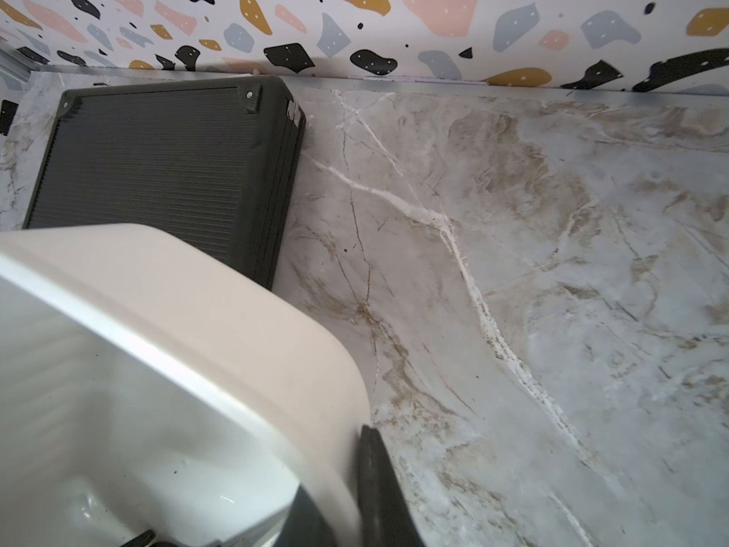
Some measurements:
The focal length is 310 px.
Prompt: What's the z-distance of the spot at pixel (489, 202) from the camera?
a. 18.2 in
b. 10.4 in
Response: b.

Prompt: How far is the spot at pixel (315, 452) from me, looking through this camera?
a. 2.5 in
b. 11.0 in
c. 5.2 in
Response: a.

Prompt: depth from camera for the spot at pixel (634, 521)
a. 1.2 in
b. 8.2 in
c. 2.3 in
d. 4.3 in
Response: b.

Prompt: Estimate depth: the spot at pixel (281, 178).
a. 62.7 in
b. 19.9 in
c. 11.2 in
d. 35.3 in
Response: c.

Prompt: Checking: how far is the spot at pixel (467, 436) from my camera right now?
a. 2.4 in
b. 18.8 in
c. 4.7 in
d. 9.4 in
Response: d.

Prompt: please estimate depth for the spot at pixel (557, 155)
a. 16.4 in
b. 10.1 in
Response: b.

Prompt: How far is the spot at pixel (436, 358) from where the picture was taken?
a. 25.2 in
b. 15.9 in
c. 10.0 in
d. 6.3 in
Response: c.

